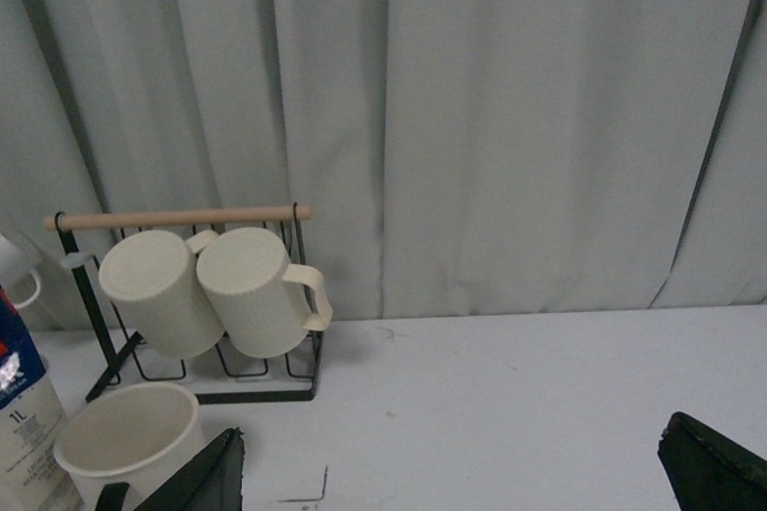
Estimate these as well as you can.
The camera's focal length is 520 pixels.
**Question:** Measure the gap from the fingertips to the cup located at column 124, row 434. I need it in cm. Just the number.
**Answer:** 38.0

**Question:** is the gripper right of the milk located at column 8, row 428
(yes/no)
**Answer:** Yes

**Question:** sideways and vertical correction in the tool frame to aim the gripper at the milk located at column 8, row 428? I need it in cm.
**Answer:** 25.7 to the left; 16.0 down

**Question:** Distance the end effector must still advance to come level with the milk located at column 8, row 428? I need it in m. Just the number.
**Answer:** 0.174

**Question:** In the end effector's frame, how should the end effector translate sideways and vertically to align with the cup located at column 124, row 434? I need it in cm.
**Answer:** 21.8 to the left; 21.3 down

